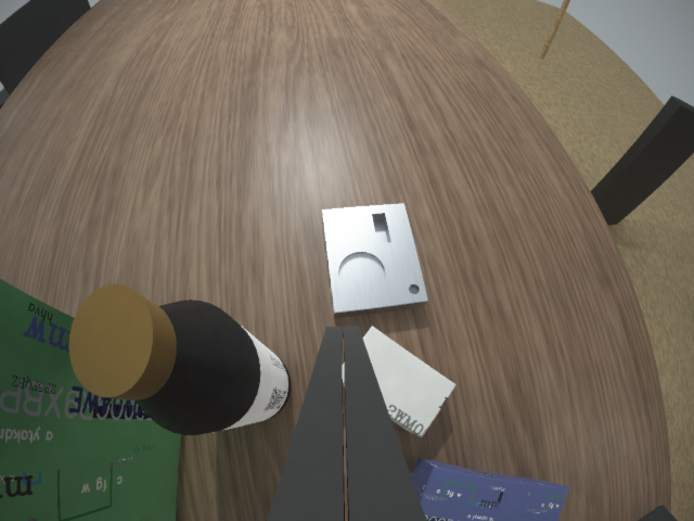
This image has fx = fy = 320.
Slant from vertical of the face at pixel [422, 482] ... 1 deg
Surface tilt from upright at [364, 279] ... 90 deg
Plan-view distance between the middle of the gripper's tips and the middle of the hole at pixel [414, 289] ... 7.4 cm
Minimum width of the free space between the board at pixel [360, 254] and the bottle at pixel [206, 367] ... 4.9 cm
